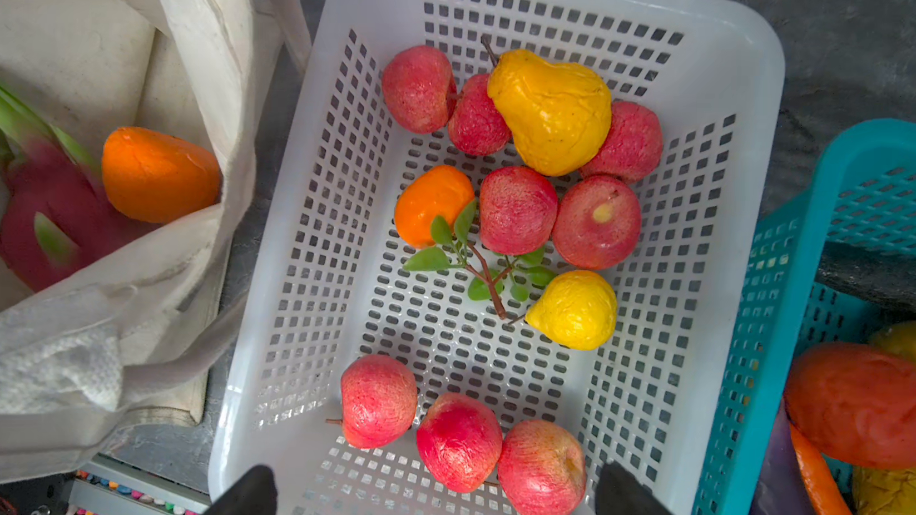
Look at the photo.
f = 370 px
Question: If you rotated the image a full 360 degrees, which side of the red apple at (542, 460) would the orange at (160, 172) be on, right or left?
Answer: Left.

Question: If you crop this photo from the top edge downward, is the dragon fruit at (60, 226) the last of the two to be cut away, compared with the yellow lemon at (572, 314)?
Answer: No.

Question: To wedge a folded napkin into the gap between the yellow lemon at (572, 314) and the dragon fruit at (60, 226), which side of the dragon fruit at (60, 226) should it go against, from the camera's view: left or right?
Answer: Right.

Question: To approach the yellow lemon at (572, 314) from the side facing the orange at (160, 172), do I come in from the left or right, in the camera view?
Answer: Left.

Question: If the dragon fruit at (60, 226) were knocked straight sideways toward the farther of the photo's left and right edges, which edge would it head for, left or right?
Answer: Right.

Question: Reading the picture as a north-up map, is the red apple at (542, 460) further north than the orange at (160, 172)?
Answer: No.

